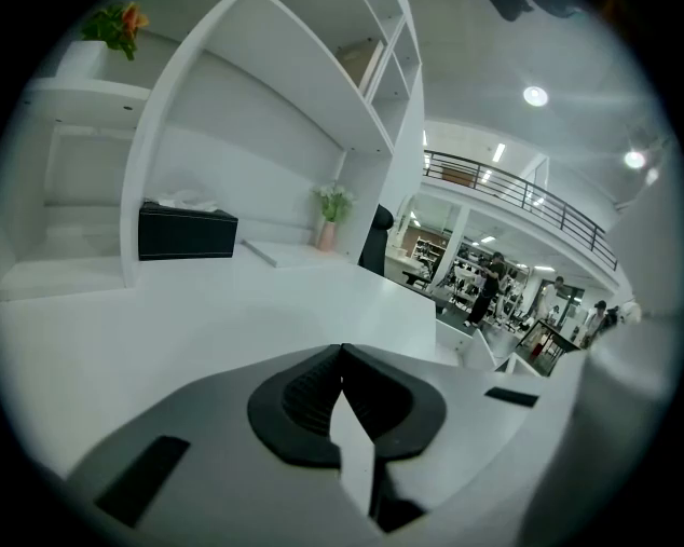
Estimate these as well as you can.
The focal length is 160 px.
1. does the spot at (311, 248) exceed 34cm in distance from the camera
A. Yes
B. No
A
2. How far away does the desk at (213, 320) sit from the point where this was shot?
A. 16.5cm
B. 25.4cm
A
3. Tell me the distance from the viewpoint to the spot at (425, 212).
A. 698.5cm
B. 1174.7cm
C. 415.3cm
D. 1975.5cm
C
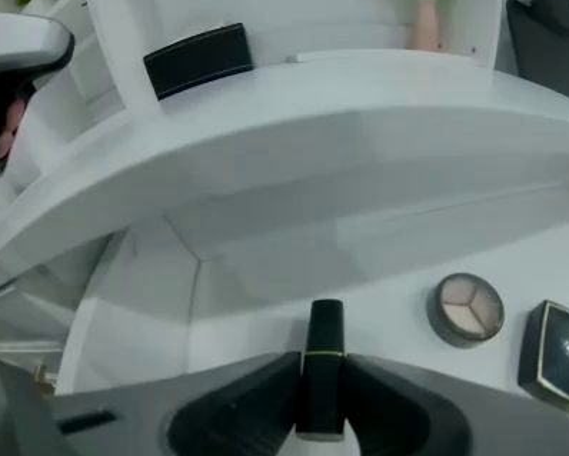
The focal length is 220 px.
4. does the drawer at (236, 300) exceed 28cm in distance from the camera
A. Yes
B. No
B
5. How far away does the spot at (513, 177) sit from the point where this was shot?
A. 2.2cm
B. 8.2cm
C. 15.8cm
D. 4.3cm
C
6. Tell me the distance from the viewpoint to the round compact at (469, 309).
A. 20.1cm
B. 2.1cm
C. 9.5cm
D. 4.5cm
C
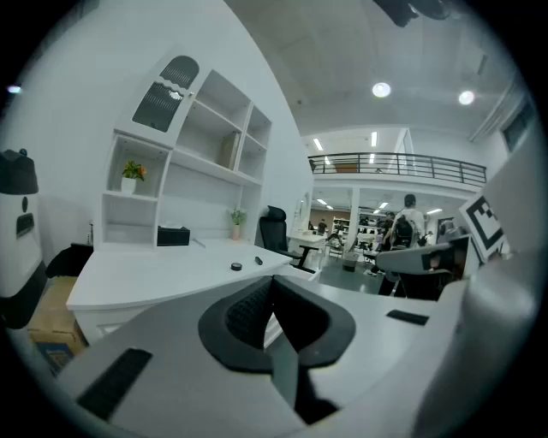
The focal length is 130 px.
7. does the tube at (258, 260) exceed 30cm in distance from the camera
A. No
B. Yes
B
8. How far away does the spot at (230, 186) sit from the point where this was shot?
A. 484.9cm
B. 1023.3cm
C. 108.9cm
D. 229.8cm
C
9. Tell me the distance from the viewpoint to the jar at (236, 267).
A. 31.0cm
B. 18.1cm
C. 52.9cm
D. 10.6cm
C
